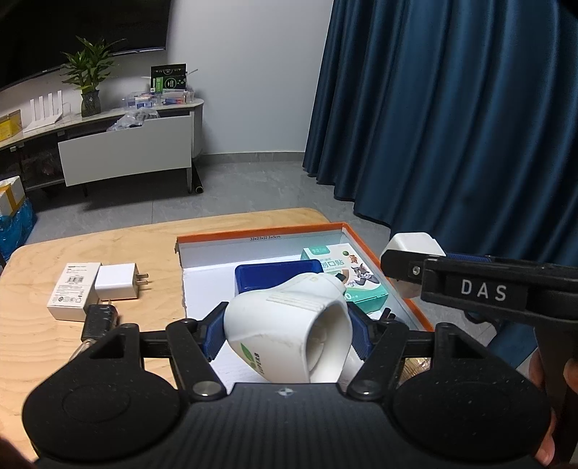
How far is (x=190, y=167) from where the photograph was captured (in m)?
1.100

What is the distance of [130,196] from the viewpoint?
3.867 ft

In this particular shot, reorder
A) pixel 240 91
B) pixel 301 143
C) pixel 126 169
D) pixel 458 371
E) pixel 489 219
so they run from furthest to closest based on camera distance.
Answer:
pixel 301 143 → pixel 240 91 → pixel 126 169 → pixel 489 219 → pixel 458 371

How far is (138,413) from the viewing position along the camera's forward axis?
4.4 centimetres

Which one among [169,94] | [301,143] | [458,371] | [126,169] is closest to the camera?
[458,371]

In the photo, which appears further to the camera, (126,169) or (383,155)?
(383,155)

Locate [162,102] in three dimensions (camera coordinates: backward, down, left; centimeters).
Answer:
(-102.5, -67.0, 58.0)

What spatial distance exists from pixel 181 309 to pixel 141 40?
1.407 m

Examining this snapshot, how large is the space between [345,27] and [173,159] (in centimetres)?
110.4

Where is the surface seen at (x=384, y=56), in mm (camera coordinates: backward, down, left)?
(-945, -870, -441)

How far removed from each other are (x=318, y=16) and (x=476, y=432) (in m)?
1.781

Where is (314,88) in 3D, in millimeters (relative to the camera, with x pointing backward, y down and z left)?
(-1467, -984, -167)

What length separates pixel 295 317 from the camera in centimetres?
10.3

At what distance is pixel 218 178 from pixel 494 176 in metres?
1.316

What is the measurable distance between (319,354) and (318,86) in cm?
158.4

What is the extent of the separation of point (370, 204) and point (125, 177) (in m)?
1.353

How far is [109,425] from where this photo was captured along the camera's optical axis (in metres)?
0.038

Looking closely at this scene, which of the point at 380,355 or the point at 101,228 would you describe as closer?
the point at 380,355

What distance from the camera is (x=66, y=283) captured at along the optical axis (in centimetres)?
23.8

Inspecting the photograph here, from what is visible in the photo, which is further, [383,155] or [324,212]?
[324,212]

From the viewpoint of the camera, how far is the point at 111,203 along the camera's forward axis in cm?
111.3

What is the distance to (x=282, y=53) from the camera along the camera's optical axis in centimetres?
126.2

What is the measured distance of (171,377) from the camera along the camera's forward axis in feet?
0.694
